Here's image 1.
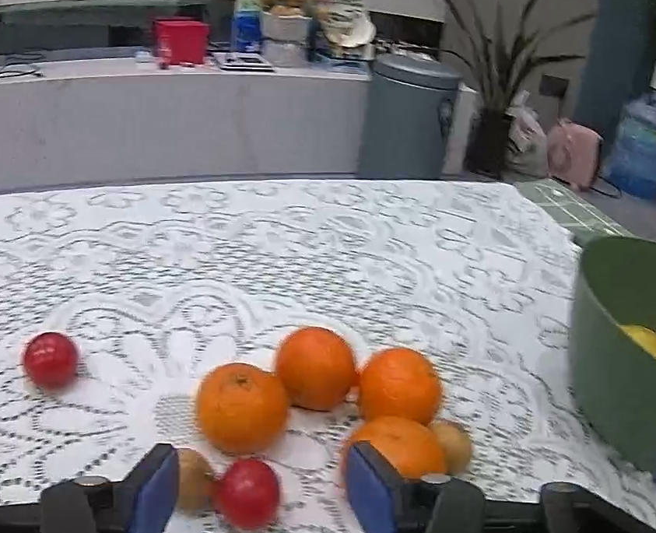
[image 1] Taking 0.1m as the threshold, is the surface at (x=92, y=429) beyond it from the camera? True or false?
True

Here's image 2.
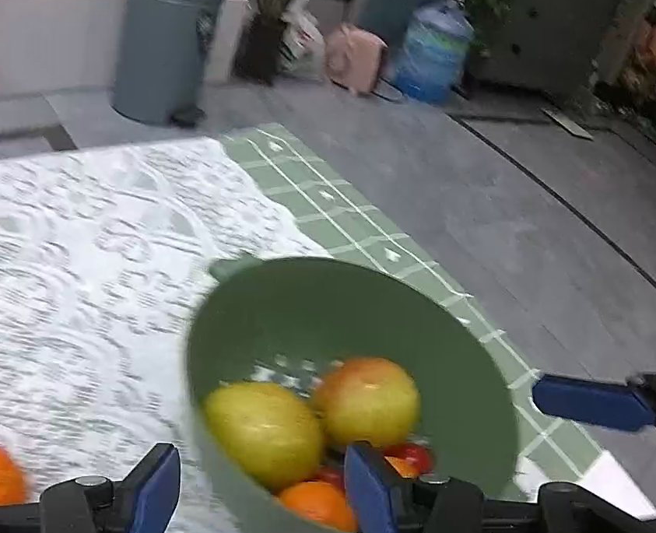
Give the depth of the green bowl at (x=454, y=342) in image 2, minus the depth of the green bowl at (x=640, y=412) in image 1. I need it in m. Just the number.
0.109

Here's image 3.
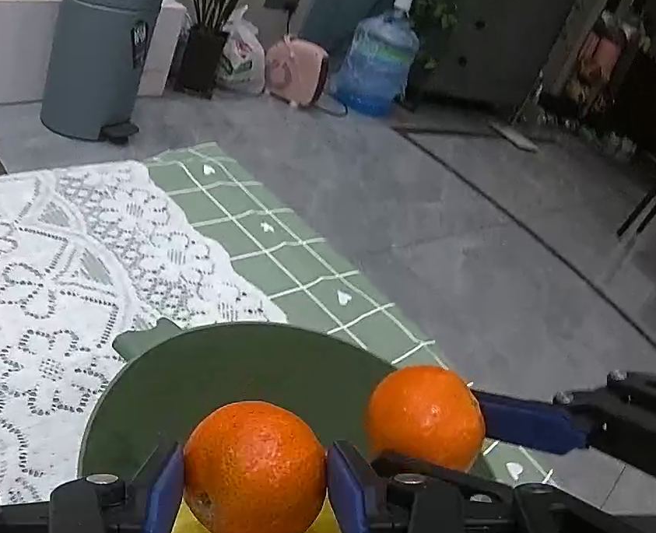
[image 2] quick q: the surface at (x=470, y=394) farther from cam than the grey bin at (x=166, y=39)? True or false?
False

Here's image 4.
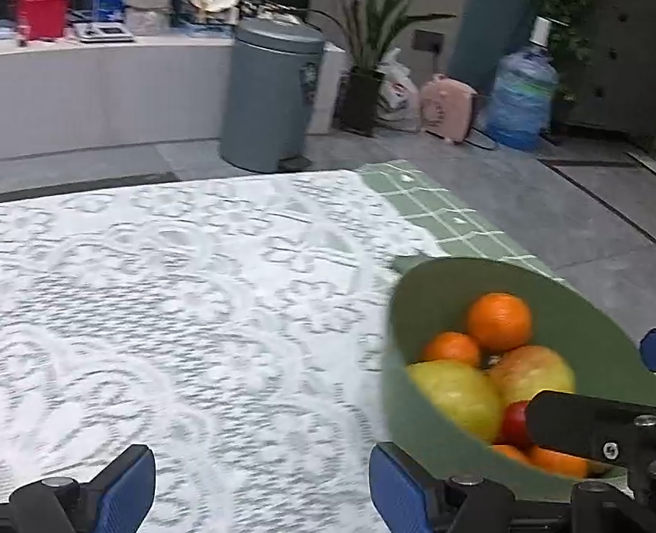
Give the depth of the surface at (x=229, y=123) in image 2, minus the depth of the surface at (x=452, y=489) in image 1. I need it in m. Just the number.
1.543

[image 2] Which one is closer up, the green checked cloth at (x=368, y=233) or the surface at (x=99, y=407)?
surface at (x=99, y=407)

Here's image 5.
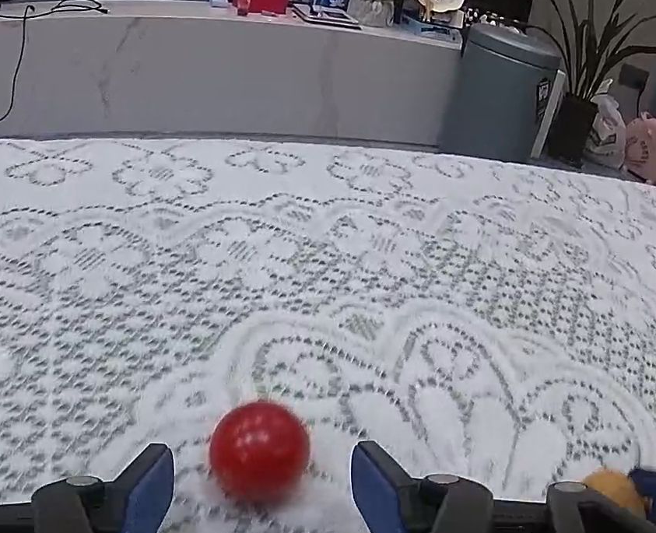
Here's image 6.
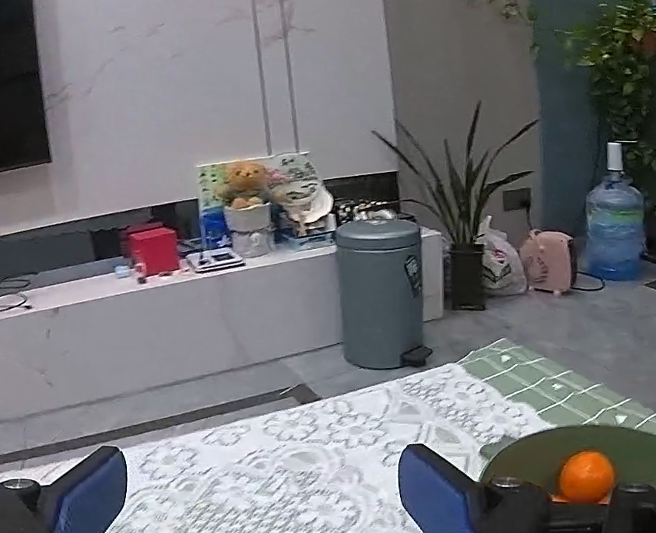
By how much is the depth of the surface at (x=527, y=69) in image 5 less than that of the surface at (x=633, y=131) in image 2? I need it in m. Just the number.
2.626

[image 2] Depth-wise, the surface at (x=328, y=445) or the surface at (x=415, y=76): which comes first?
surface at (x=328, y=445)

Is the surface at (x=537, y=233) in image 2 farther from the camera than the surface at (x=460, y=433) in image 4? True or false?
True

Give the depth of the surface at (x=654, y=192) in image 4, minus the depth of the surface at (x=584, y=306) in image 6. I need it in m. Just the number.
0.461

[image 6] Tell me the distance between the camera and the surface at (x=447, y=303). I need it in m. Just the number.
2.120

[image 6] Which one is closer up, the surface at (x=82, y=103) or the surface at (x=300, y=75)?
surface at (x=82, y=103)

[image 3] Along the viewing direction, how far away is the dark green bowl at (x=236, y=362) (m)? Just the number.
0.290

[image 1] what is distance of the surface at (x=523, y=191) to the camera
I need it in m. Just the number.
0.680

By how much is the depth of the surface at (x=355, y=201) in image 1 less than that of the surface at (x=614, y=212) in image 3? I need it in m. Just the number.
2.356

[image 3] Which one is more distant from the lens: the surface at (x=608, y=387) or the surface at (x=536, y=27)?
surface at (x=536, y=27)

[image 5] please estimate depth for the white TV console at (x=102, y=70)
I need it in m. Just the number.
1.268

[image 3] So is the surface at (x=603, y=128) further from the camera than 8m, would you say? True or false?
False

